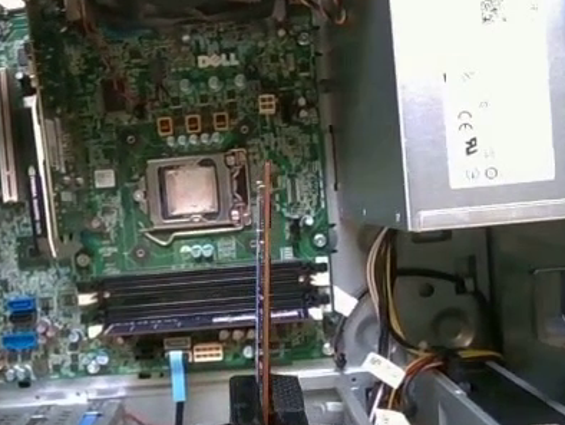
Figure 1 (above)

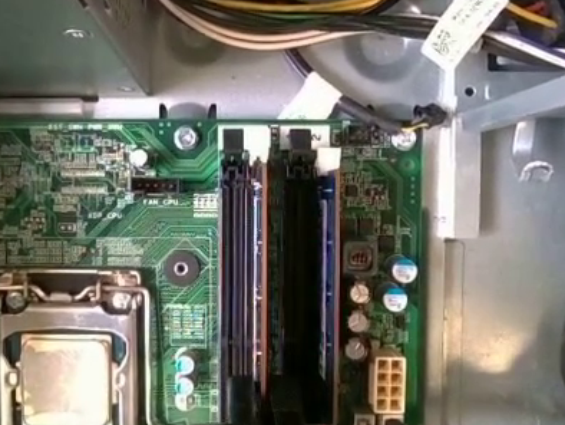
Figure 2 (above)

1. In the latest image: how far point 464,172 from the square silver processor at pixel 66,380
151 mm
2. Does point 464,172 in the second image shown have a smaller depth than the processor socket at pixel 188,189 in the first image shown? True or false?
true
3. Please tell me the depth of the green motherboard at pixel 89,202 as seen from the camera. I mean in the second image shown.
184 mm
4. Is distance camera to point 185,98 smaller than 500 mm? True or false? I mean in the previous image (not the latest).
true
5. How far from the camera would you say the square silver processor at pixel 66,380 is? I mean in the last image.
180 mm
